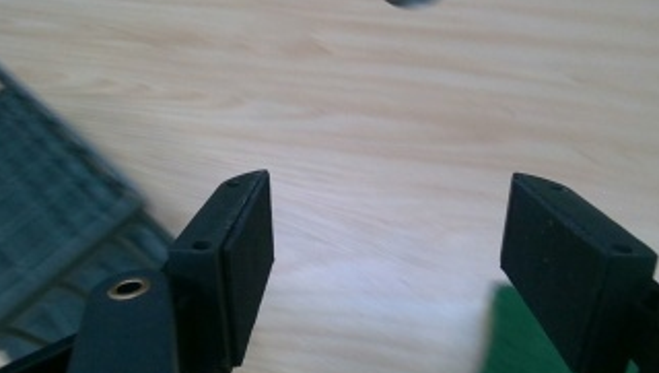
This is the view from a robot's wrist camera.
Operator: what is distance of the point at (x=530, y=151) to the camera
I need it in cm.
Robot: 25.8
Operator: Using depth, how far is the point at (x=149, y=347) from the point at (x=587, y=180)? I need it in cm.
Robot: 24.8
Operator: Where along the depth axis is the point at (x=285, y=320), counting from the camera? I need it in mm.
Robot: 222
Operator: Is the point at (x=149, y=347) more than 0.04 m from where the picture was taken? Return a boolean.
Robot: True
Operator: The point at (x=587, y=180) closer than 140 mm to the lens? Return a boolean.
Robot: False
